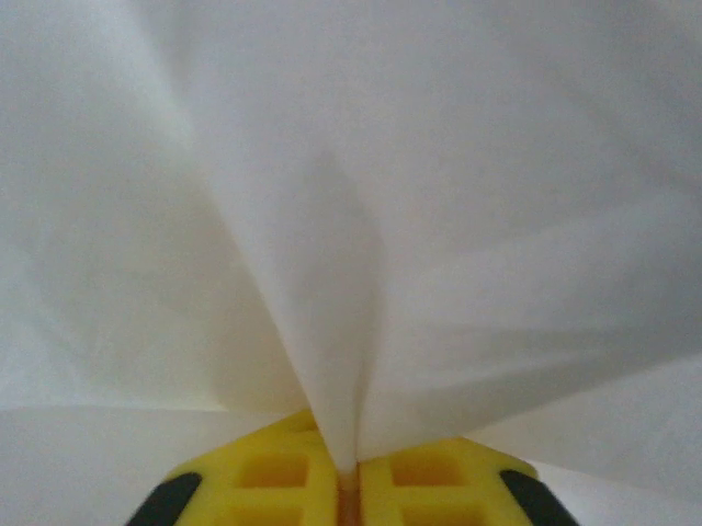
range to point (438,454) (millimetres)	70
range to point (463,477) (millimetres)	64
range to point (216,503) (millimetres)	56
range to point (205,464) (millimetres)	65
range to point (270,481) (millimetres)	70
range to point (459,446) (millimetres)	70
